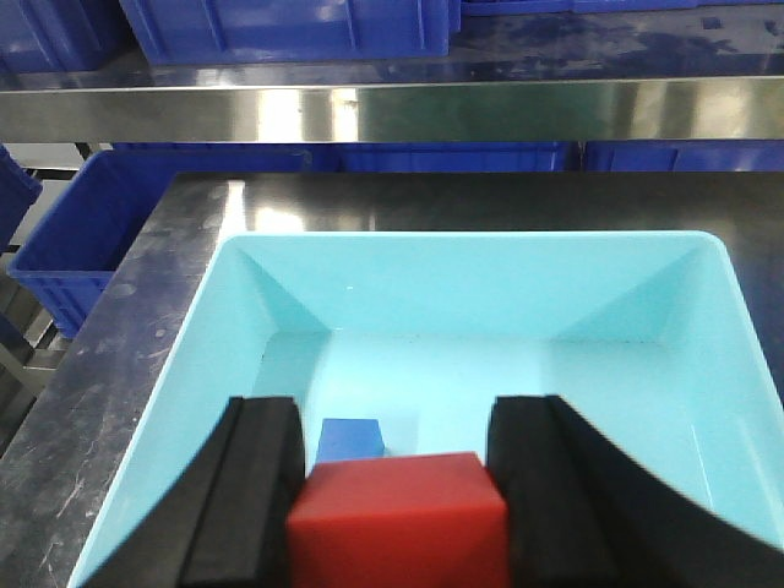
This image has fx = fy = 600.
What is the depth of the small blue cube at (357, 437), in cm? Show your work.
Real size: about 3.8 cm
Opposite edges: (319, 441), (381, 435)
Apparent size = sqrt((381 - 319)^2 + (441 - 435)^2) = 62 px
Distance = focal length * real size / apparent size = 600 * 3.8 / 62 = 36.8 cm
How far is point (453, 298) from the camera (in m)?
0.421
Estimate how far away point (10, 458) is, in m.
0.408
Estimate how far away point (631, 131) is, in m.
0.529
